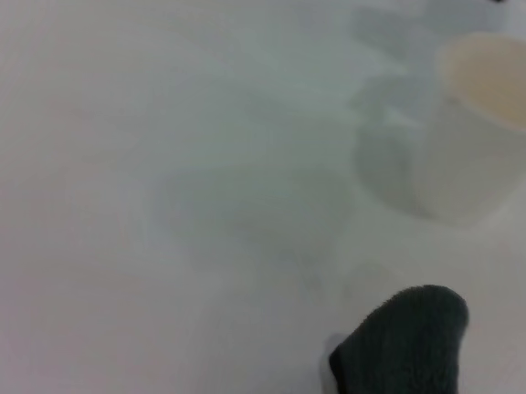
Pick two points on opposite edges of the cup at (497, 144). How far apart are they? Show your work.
Physical size ≈ 8.8 cm
Edge pixels: (479, 217), (523, 41)
Size in pixels = sqrt((523 - 479)^2 + (217 - 41)^2) = 181 px
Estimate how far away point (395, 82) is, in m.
0.37
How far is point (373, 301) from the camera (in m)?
0.26
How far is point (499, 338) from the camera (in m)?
0.25
